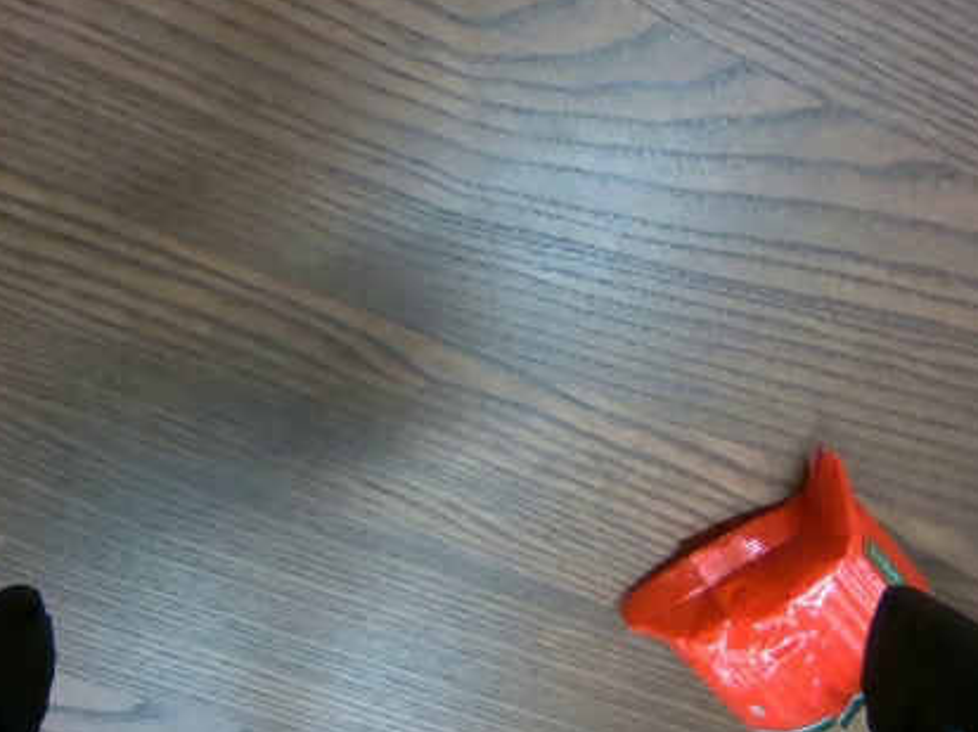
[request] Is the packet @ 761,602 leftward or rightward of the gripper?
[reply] right
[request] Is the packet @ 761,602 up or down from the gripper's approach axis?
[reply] down
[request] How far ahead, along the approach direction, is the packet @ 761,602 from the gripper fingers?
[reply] ~131 mm
